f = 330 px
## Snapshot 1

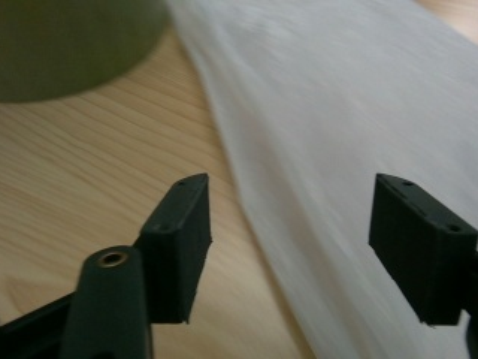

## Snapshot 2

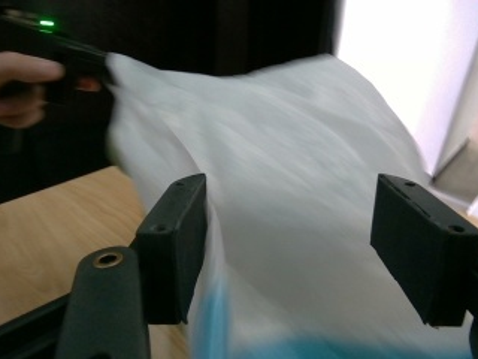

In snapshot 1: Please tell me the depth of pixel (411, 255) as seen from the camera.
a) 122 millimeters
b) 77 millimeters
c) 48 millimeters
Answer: b) 77 millimeters
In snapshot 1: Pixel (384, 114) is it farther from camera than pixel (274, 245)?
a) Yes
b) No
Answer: a) Yes
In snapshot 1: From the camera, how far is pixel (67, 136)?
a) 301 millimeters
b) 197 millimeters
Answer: b) 197 millimeters
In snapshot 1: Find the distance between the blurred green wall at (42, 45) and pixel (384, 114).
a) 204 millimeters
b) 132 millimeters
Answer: a) 204 millimeters
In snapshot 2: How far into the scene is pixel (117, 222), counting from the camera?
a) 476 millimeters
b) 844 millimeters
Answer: a) 476 millimeters
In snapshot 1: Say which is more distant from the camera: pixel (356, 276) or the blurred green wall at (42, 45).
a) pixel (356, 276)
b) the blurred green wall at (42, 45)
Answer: b) the blurred green wall at (42, 45)
